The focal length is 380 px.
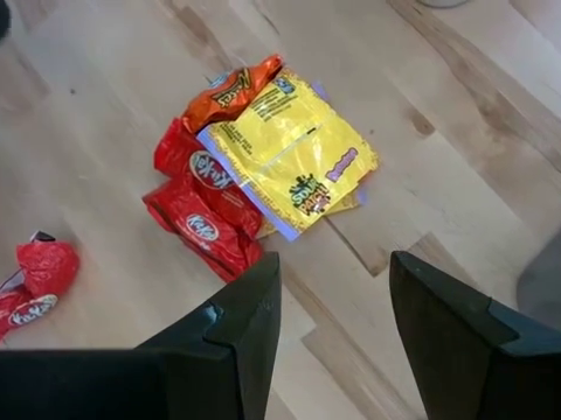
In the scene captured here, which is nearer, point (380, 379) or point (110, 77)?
point (380, 379)

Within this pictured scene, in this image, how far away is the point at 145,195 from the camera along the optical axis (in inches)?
9.39

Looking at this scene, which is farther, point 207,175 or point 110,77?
point 110,77

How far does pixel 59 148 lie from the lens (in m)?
0.27

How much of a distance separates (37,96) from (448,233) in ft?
0.94

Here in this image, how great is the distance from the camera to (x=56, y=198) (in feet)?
0.86

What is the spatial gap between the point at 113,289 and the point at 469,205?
22.5 centimetres

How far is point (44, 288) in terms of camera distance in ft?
0.77

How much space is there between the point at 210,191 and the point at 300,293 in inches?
3.18

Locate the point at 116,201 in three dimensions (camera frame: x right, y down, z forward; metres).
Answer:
(-0.106, -0.006, 0.256)

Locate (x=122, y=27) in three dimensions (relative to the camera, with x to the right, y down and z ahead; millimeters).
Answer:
(-109, -126, 269)

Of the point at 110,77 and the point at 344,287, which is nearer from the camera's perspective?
the point at 344,287

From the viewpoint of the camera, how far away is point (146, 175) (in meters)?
0.25

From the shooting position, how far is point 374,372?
0.22 meters

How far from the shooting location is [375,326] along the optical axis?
0.720 feet

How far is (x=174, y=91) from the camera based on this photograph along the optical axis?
257mm

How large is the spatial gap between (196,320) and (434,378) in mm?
53
